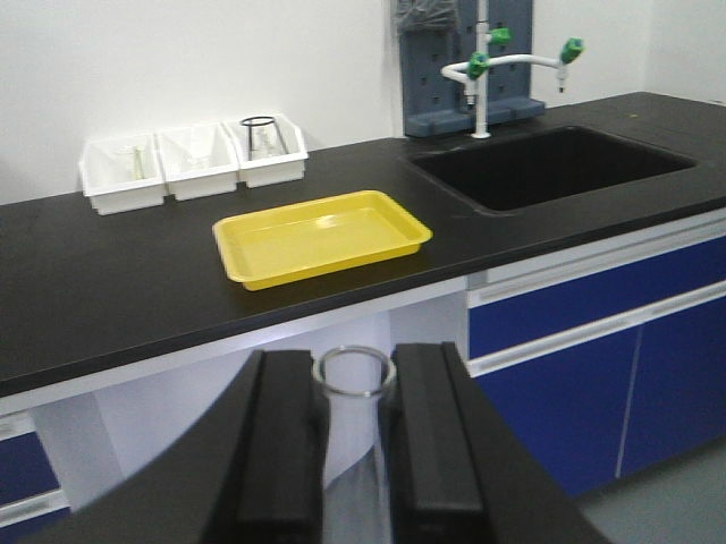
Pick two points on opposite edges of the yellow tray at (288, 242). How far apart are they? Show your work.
Physical size ≈ 33.6 cm
Edges: (221, 258), (410, 214)
Size in pixels = √((410 − 221)² + (258 − 214)²) = 194 px
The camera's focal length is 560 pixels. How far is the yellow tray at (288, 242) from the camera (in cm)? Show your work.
Distance from the camera = focal length × physical size ÷ size in pixels = 560 × 33.6 ÷ 194 = 97.0 cm
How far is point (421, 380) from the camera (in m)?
0.110
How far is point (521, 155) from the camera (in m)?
1.502
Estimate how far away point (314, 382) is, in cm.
11.0
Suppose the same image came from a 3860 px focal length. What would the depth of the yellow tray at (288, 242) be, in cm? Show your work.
Distance from the camera = focal length × physical size ÷ size in pixels = 3860 × 33.6 ÷ 194 = 668.5 cm
